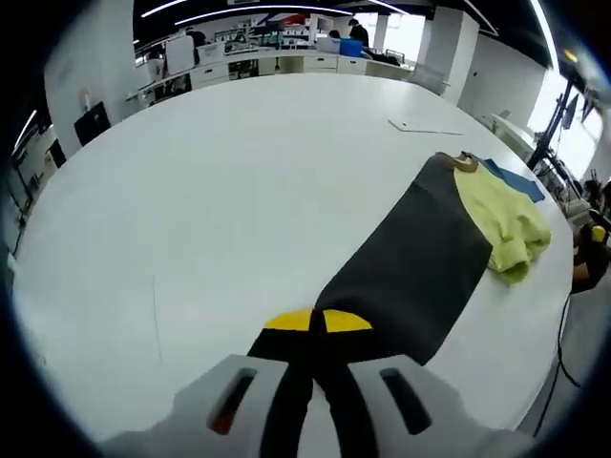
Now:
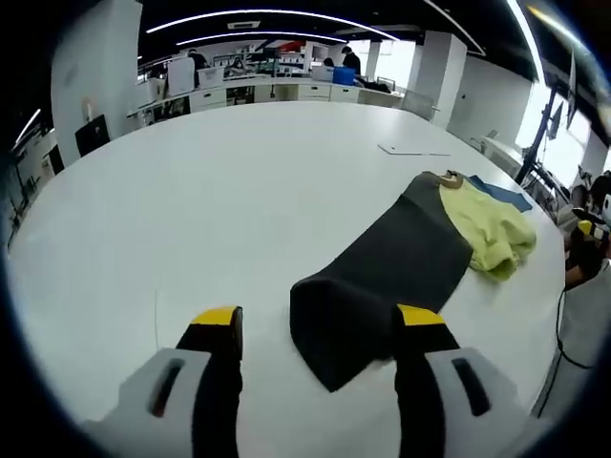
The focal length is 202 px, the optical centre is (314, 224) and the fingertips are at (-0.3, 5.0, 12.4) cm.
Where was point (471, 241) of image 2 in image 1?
[486, 236]
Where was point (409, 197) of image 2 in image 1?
[422, 185]
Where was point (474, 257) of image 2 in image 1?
[492, 255]
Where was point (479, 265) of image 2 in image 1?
[493, 265]
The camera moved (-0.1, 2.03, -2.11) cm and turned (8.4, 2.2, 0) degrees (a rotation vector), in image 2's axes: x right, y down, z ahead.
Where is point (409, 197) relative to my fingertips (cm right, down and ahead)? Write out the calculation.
In image 1: (422, 185)
Lens distortion: too large to triangulate
Depth by eye ≈ 28.9 cm
Right of the camera ≈ 14.7 cm
Down from the camera ≈ -4.1 cm
From the fingertips = (right, down, depth) - fingertips = (14.7, -4.1, 28.9) - (-0.3, 5.0, 12.4) = (15.0, -9.1, 16.5) cm
If I closed now, would that point be between the fingertips? no
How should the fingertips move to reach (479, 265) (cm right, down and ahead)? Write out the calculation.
In image 1: (493, 265)
Lens distortion: significant, but it mostly cancels in the depth
Corrected for the turn = (493, 265) rotated by (-8.4, -2.2, 0) degrees = (487, 295)
Disparity in y = 295 - 265 = 30 px
Pixels from centre = 295 - 224 = 71 px
Depth = (focal length * move down - pixels from centre * move ahead) / disparity = (202 * 2.03 - 71 * (-2.11)) / 30 = (410.06 - (-149.81)) / 30 = 559.87 / 30 = 18.7 cm
Right of the camera ≈ 20.9 cm
Down from the camera ≈ 5.3 cm
From the fingertips = (right, down, depth) - fingertips = (20.9, 5.3, 18.7) - (-0.3, 5.0, 12.4) = (21.2, 0.3, 6.3) cm
If I closed now, would that point be between the fingertips? no
